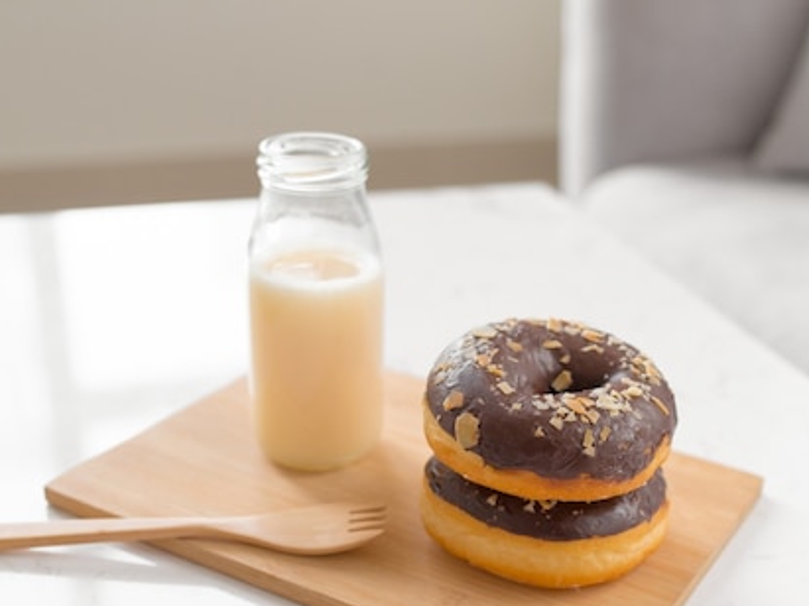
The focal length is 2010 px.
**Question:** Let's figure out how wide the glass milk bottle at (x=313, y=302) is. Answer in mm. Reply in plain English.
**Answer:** I'd say 49mm.

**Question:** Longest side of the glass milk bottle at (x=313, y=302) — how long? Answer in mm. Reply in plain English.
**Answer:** I'd guess 125mm.

